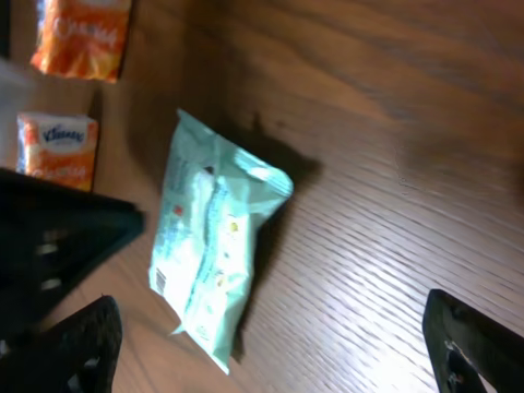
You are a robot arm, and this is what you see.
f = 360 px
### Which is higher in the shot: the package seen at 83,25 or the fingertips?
The package seen at 83,25

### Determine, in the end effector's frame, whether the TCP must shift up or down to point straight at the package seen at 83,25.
Up

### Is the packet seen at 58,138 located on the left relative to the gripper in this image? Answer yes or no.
Yes

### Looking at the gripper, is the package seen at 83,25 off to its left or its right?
Left

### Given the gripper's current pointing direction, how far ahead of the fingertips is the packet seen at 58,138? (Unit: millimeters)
185mm

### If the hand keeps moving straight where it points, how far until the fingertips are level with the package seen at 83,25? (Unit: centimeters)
17.8cm

